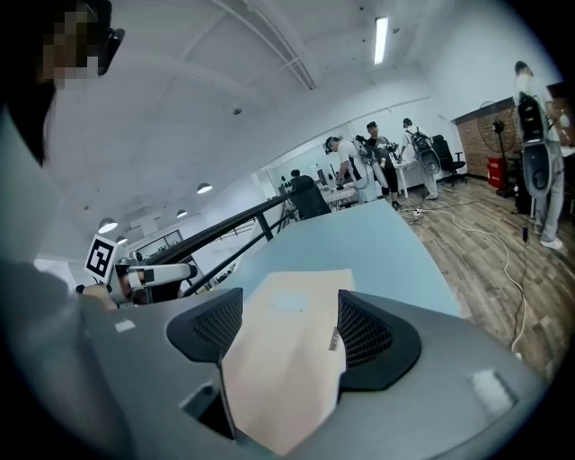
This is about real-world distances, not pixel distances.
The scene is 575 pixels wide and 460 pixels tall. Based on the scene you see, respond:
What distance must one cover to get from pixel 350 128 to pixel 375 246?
3531 millimetres

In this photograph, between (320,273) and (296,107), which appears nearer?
(320,273)

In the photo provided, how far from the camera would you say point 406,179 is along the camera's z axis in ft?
8.38

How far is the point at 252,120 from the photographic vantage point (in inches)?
134.36

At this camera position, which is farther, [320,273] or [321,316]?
[320,273]

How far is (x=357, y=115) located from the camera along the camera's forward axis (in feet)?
8.06

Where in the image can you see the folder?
(278, 359)

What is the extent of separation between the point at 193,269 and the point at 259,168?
4443mm

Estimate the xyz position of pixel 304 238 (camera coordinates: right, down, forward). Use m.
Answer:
(0.087, 0.071, 0.740)

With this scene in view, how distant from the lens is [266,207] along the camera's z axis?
3.764 ft

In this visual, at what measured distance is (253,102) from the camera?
2.71 m

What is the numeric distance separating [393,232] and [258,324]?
505 mm

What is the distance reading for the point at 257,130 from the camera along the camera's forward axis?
11.857ft

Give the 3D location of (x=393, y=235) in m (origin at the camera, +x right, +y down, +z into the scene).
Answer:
(0.362, 0.035, 0.400)

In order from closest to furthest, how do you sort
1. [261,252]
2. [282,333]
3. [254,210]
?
[282,333] < [261,252] < [254,210]

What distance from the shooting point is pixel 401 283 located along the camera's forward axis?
232 mm

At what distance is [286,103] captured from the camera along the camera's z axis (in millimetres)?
2987

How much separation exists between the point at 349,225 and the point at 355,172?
53.79 inches
